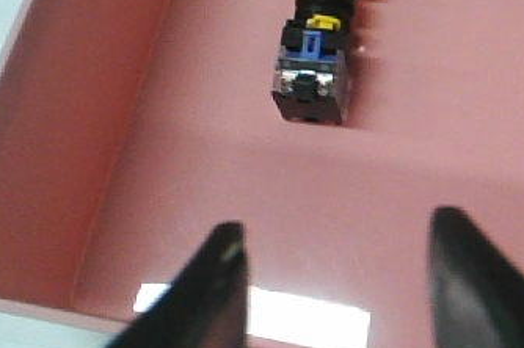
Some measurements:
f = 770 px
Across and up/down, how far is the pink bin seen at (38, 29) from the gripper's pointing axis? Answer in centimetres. Left by 11.8 centimetres, then down by 2.2 centimetres
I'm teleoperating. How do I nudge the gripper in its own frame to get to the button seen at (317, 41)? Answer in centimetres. Left by 1.1 centimetres, then down by 4.2 centimetres, then forward by 23.1 centimetres
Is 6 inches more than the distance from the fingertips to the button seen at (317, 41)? No
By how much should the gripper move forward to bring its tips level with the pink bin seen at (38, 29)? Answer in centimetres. About 18.7 centimetres
